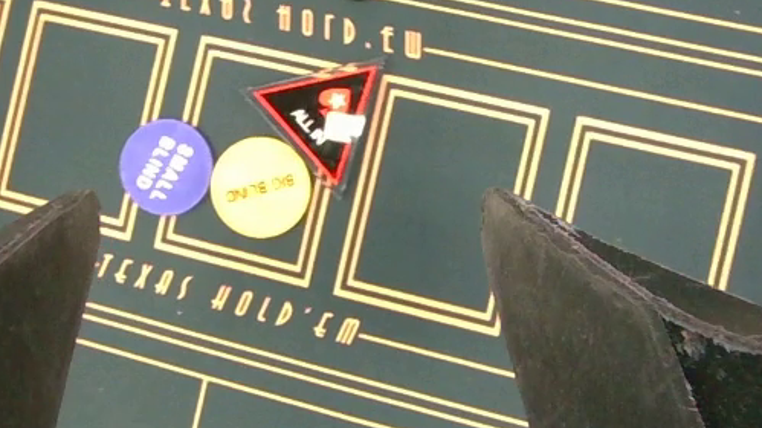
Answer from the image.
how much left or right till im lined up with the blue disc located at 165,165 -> Roughly 6.1 cm to the left for the blue disc located at 165,165.
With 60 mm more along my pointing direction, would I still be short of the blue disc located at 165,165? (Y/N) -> Y
